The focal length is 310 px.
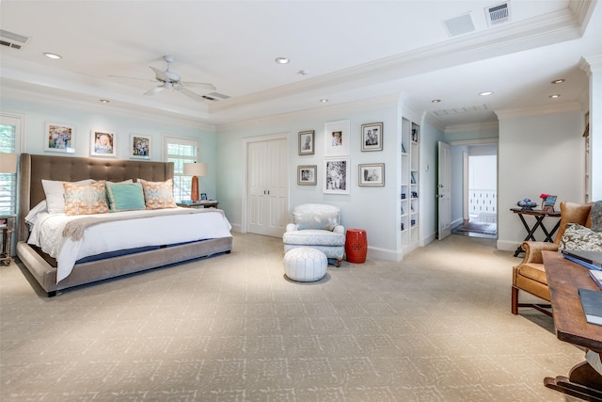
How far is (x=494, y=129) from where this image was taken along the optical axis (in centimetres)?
650

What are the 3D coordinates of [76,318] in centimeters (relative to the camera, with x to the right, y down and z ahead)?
(-192, 101, 263)

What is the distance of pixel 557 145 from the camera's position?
5098 millimetres

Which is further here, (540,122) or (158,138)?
(158,138)

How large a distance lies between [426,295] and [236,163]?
16.3ft

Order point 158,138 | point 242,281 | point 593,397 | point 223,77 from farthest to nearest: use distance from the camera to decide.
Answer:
point 158,138, point 223,77, point 242,281, point 593,397

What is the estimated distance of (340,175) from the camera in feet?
17.0

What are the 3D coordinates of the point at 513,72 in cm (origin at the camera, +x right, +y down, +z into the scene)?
(249, -151, 360)

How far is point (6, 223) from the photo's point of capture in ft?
13.5

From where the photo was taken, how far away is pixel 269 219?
6508 millimetres

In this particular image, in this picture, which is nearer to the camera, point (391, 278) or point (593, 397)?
point (593, 397)

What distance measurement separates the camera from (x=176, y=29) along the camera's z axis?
10.2 feet

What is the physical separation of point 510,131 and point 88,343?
6.54 metres

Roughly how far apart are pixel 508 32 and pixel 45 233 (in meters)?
5.54

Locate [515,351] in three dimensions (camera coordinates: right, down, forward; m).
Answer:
(1.52, 1.07, 2.18)

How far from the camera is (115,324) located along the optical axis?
8.36 feet

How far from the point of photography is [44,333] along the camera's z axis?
7.77 ft

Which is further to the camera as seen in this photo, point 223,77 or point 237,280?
point 223,77

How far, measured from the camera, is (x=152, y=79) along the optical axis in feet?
14.8

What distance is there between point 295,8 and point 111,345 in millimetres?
3084

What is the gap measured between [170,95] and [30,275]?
3.34m

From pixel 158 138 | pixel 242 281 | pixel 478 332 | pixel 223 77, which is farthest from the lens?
pixel 158 138

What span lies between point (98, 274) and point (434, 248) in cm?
523
